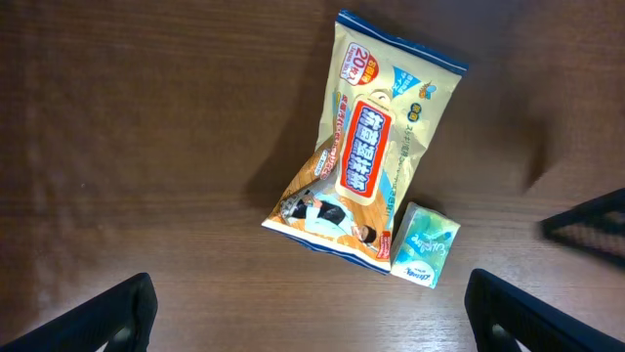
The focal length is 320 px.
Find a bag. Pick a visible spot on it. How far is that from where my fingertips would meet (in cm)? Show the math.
Where the fingertips would meet: pixel (311, 289), depth ≈ 9.5 cm
Bag: pixel (376, 176), depth ≈ 30.3 cm
Forward = object depth - fingertip depth = 30.3 - 9.5 = 20.8 cm
Right of the fingertips ≈ 6.0 cm
Down from the fingertips ≈ -3.4 cm
Total distance = sqrt(forward^2 + right^2 + down^2) = sqrt(20.8^2 + 6.0^2 + (-3.4)^2) = 21.9 cm
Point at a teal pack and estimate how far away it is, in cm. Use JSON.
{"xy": [426, 243], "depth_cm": 31.8}
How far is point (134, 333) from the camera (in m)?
0.084
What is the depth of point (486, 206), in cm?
35.1
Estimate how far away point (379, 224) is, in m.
0.300
